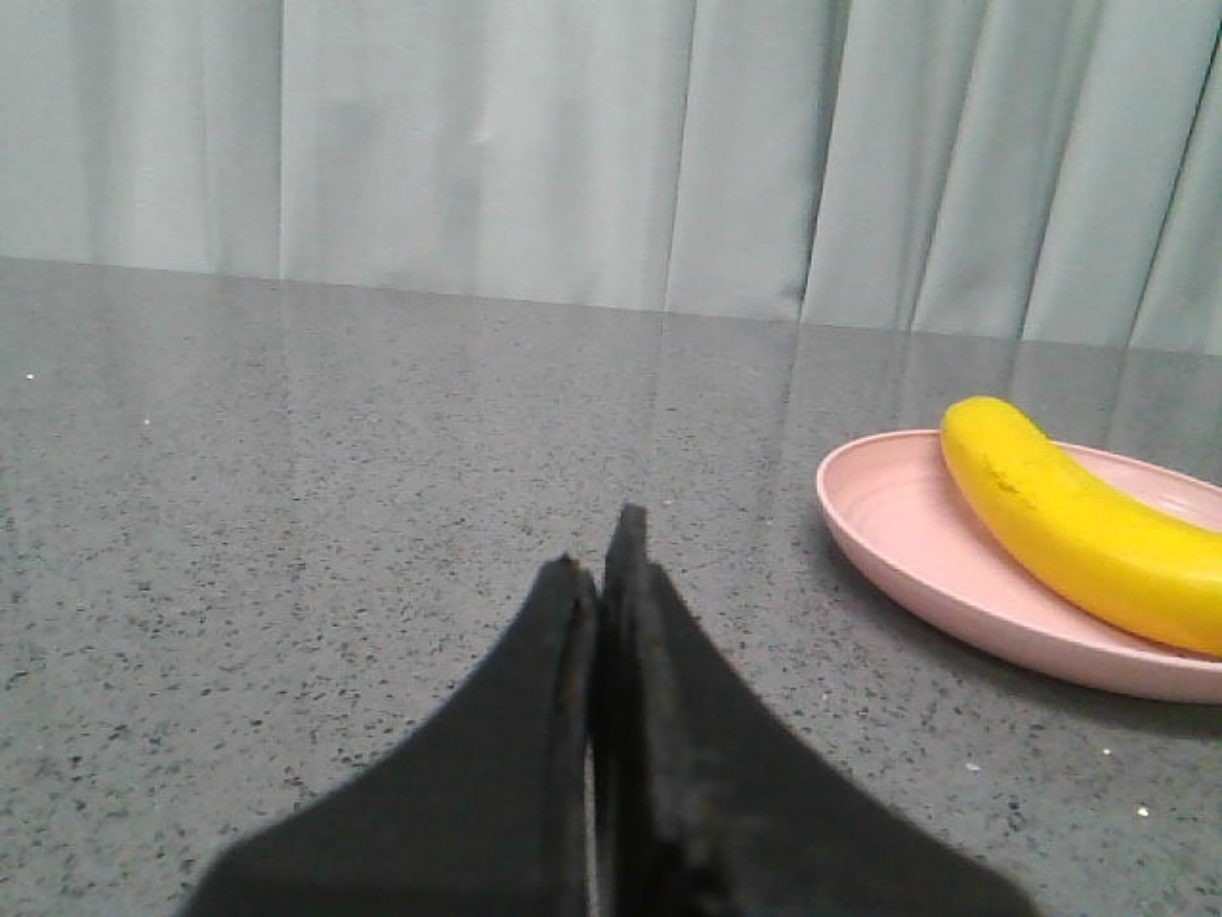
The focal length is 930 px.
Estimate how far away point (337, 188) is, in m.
0.74
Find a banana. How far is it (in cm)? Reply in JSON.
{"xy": [1135, 564], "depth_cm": 31.3}
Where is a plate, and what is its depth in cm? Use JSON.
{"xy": [898, 514], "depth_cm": 39.9}
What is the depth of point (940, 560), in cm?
36.9
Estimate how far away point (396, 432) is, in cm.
46.8
